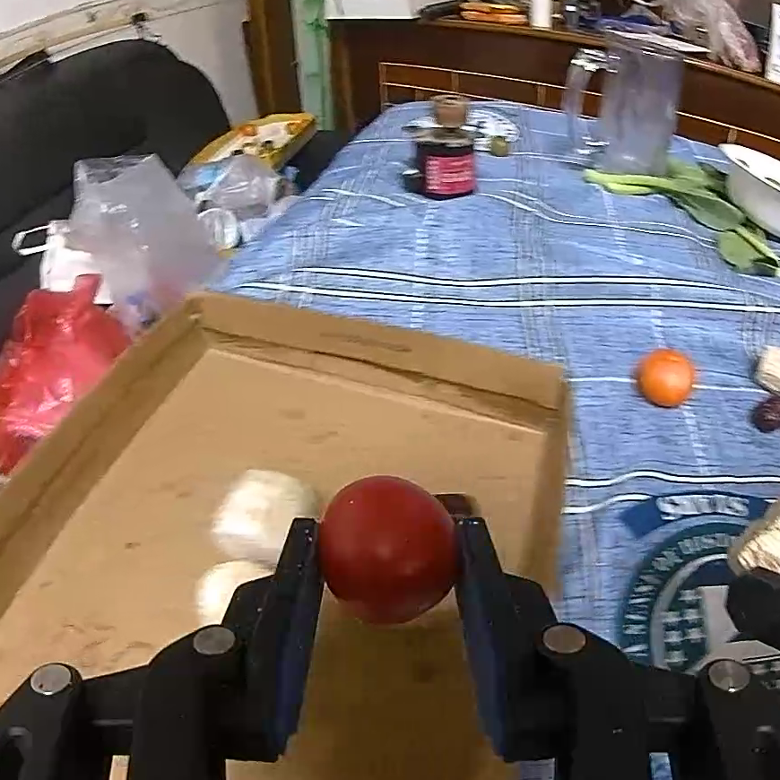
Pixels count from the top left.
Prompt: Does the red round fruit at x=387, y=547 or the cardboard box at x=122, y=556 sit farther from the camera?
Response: The cardboard box lies farther out.

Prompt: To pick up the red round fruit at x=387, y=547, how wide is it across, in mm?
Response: It's about 28 millimeters across.

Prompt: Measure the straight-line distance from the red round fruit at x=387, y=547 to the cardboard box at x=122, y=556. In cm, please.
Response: They're about 15.5 centimeters apart.

